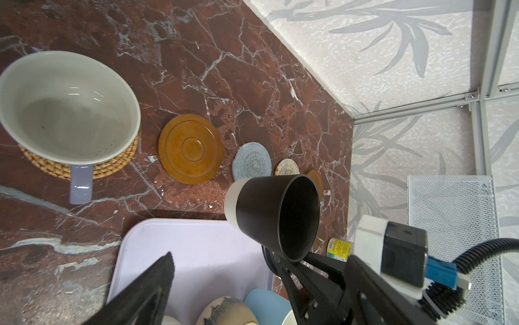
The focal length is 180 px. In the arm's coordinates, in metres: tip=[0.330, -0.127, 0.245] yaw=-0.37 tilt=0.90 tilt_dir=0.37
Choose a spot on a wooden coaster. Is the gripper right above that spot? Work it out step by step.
Wooden coaster: at (190, 149)
Where the gripper would land: (146, 210)
Error right in the picture ≈ 0.059 m
Error up in the picture ≈ 0.088 m
Picture right, in the arm's axes = (cos(yaw), sin(yaw)) = (cos(-0.37), sin(-0.37)) = (0.932, -0.362)
Picture up, in the arm's axes = (-sin(yaw), cos(yaw)) = (0.362, 0.932)
Move = error right × picture right + error up × picture up = 0.059 × (0.932, -0.362) + 0.088 × (0.362, 0.932) = (0.087, 0.061) m
New position = tip + move = (0.330, -0.127) + (0.087, 0.061) = (0.417, -0.066) m
Length of the move = √(0.087² + 0.061²) = 0.106 m
Lined up (within 0.02 m)? 0.106 ≥ 0.02, so no
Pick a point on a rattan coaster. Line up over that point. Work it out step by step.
Rattan coaster: at (112, 166)
Where the gripper would land: (146, 210)
Error right in the picture ≈ -0.042 m
Error up in the picture ≈ 0.059 m
Picture right, in the arm's axes = (cos(yaw), sin(yaw)) = (cos(-0.37), sin(-0.37)) = (0.932, -0.362)
Picture up, in the arm's axes = (-sin(yaw), cos(yaw)) = (0.362, 0.932)
Move = error right × picture right + error up × picture up = -0.042 × (0.932, -0.362) + 0.059 × (0.362, 0.932) = (-0.018, 0.070) m
New position = tip + move = (0.330, -0.127) + (-0.018, 0.070) = (0.312, -0.057) m
Length of the move = √((-0.018)² + 0.070²) = 0.072 m
Lined up to begin with (within 0.02 m)? 0.072 ≥ 0.02, so no
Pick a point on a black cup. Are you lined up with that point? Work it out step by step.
Black cup: at (273, 214)
Where the gripper would land: (146, 210)
Error right in the picture ≈ 0.069 m
Error up in the picture ≈ 0.011 m (measured in the arm's xy plane; from this camera angle, the point appears below the landing spot)
Picture right, in the arm's axes = (cos(yaw), sin(yaw)) = (cos(-0.37), sin(-0.37)) = (0.932, -0.362)
Picture up, in the arm's axes = (-sin(yaw), cos(yaw)) = (0.362, 0.932)
Move = error right × picture right + error up × picture up = 0.069 × (0.932, -0.362) + 0.011 × (0.362, 0.932) = (0.068, -0.015) m
New position = tip + move = (0.330, -0.127) + (0.068, -0.015) = (0.398, -0.142) m
Length of the move = √(0.068² + (-0.015)²) = 0.070 m
Lined up (within 0.02 m)? 0.070 ≥ 0.02, so no
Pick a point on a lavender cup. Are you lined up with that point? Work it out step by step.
Lavender cup: at (70, 103)
Where the gripper would land: (146, 210)
Error right in the picture ≈ -0.084 m
Error up in the picture ≈ 0.122 m
Picture right, in the arm's axes = (cos(yaw), sin(yaw)) = (cos(-0.37), sin(-0.37)) = (0.932, -0.362)
Picture up, in the arm's axes = (-sin(yaw), cos(yaw)) = (0.362, 0.932)
Move = error right × picture right + error up × picture up = -0.084 × (0.932, -0.362) + 0.122 × (0.362, 0.932) = (-0.034, 0.144) m
New position = tip + move = (0.330, -0.127) + (-0.034, 0.144) = (0.296, 0.017) m
Length of the move = √((-0.034)² + 0.144²) = 0.148 m
Lined up (within 0.02 m)? 0.148 ≥ 0.02, so no
